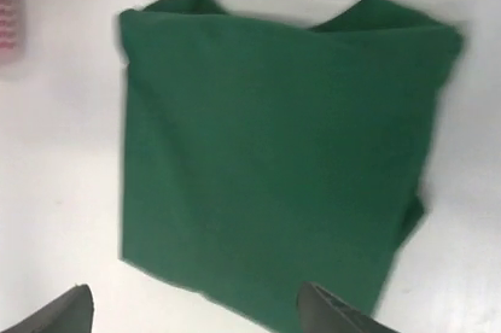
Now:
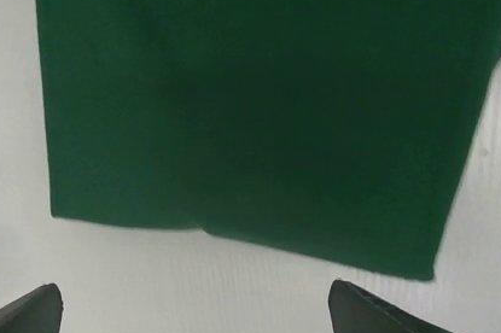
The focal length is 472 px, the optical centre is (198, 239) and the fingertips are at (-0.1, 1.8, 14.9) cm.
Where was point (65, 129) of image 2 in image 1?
[134, 206]
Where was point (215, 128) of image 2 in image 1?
[221, 229]
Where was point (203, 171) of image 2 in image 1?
[209, 256]
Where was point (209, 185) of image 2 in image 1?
[212, 265]
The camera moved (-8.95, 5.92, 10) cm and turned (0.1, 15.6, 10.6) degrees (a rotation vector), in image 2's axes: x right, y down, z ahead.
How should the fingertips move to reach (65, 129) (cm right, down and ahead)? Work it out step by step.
Same point in image 1: (134, 206)
Lens distortion: small
Without the rotation = (134, 206) rotated by (-0.1, -15.6, -10.6) degrees = (-10, 230)
Parallax in y = 230 - 129 = 101 px
Pixels from centre = 230 - 239 = -9 px
Depth = (focal length × move down - pixels from centre × move ahead) / parallax = (472 × 5.92 - (-9) × 10) / 101 = (2794.24 - (-90)) / 101 = 2884.24 / 101 = 28.6 cm
Right of the camera = (x - centre x) × depth / focal length = (65 - 198) × 28.6 / 472 = -8.1 cm
Down from the camera = (y - centre y) × depth / focal length = (129 - 239) × 28.6 / 472 = -6.7 cm
From the fingertips = (right, down, depth) - fingertips = (-8.1, -6.7, 28.6) - (-0.1, 1.8, 14.9) = (-8.0, -8.5, 13.7) cm
Would closing now pinch that exact spot? no
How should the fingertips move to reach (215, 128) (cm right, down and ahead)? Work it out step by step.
Same point in image 1: (221, 229)
Lens distortion: small
Without the rotation = (221, 229) rotated by (-0.1, -15.6, -10.6) degrees = (89, 238)
Parallax in x = 89 - 215 = -126 px
Pixels from centre = 89 - 198 = -109 px
Depth = (focal length × move right - pixels from centre × move ahead) / parallax = (472 × (-8.95) - (-109) × 10) / (-126) = (-4224.4 - (-1090)) / (-126) = -3134.4 / (-126) = 24.9 cm
Right of the camera = (x - centre x) × depth / focal length = (215 - 198) × 24.9 / 472 = 0.9 cm
Down from the camera = (y - centre y) × depth / focal length = (128 - 239) × 24.9 / 472 = -5.9 cm
From the fingertips = (right, down, depth) - fingertips = (0.9, -5.9, 24.9) - (-0.1, 1.8, 14.9) = (1.0, -7.7, 10.0) cm
Would closing now pinch that exact spot? no
